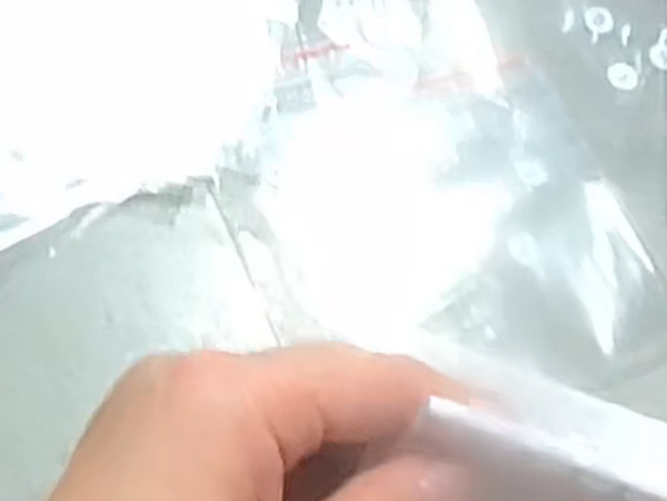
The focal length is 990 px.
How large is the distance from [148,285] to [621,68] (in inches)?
7.17

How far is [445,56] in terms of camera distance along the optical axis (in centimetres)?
35.0

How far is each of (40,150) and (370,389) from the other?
5.66 inches

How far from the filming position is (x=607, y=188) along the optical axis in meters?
0.33

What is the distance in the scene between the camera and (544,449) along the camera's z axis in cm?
24.6

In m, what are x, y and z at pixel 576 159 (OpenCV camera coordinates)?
(0.079, -0.032, 0.337)

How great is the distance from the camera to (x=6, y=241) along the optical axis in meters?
0.30

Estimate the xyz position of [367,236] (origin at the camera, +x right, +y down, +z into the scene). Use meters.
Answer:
(0.009, -0.005, 0.318)

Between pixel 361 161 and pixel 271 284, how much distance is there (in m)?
0.05

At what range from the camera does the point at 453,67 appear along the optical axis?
34.8 cm

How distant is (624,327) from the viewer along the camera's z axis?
1.037 ft

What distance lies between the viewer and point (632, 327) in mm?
317

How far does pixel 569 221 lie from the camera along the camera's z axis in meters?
0.33

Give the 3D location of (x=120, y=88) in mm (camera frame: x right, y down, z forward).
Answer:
(-73, -55, 326)

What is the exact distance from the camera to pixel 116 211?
12.19 inches
